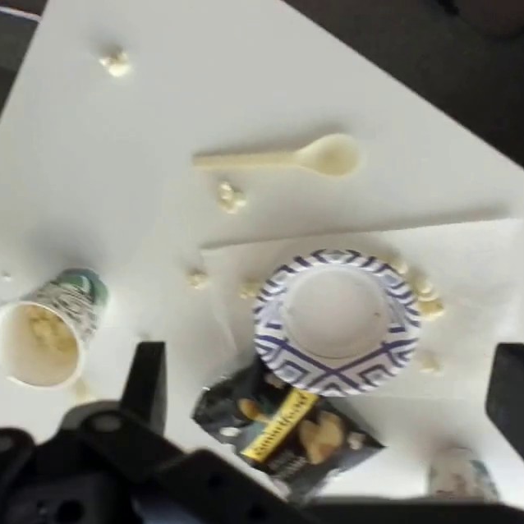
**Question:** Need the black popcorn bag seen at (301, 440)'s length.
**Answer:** 149 millimetres

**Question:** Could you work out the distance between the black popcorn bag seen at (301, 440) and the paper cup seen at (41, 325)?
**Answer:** 283 millimetres

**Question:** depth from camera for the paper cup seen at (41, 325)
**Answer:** 594 millimetres

